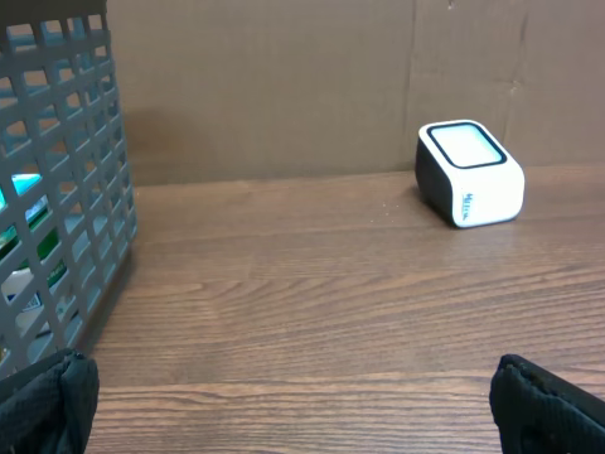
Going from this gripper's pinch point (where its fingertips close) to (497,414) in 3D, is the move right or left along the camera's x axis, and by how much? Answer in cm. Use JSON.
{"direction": "right", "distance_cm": 4.9}

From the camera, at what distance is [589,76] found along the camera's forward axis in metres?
0.57

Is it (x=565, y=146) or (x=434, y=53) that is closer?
(x=434, y=53)

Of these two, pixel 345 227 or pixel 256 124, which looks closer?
pixel 345 227

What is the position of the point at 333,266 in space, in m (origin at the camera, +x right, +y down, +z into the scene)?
(0.031, 0.041, 0.421)

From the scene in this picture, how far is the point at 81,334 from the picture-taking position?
0.31 m

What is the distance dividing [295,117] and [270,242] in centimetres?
21.6

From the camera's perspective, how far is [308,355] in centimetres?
32.1

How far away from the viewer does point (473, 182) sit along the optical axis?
451 millimetres

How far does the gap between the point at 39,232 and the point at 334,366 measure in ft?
0.73

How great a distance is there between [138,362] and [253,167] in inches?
14.64

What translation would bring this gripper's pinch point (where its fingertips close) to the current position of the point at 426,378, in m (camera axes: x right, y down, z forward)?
(0.093, 0.075, 0.201)

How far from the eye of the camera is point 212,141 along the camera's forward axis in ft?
2.00

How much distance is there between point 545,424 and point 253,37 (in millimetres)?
556

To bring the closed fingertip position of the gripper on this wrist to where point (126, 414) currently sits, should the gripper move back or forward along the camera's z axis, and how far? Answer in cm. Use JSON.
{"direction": "forward", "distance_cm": 18.3}

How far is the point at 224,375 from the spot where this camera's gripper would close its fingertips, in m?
0.23

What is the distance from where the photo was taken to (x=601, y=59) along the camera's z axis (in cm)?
55.7

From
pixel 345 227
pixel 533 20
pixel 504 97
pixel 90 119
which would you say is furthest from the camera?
pixel 504 97

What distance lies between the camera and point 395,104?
1.911ft

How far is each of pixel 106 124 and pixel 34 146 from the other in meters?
0.12

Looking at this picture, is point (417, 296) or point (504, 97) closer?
point (417, 296)

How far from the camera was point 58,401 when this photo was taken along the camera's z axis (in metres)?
0.08

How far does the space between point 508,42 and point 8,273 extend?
1.984 feet

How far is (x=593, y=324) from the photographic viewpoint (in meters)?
0.34

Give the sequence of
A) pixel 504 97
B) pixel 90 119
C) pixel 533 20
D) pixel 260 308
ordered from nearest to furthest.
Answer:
1. pixel 90 119
2. pixel 260 308
3. pixel 533 20
4. pixel 504 97

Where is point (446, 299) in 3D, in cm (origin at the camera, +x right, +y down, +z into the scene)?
(12.9, 6.5, 37.1)

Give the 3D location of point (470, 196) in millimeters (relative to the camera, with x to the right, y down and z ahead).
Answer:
(184, -34, 454)
